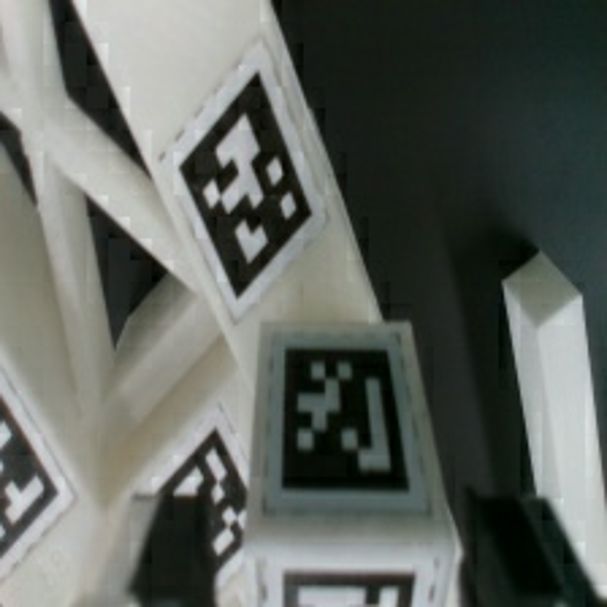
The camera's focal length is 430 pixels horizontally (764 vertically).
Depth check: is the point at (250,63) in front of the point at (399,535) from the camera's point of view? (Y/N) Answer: N
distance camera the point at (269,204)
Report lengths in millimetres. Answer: 94 millimeters
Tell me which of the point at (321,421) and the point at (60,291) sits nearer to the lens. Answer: the point at (321,421)
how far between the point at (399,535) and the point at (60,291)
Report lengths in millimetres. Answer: 85 millimeters
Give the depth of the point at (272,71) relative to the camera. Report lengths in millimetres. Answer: 88 millimeters
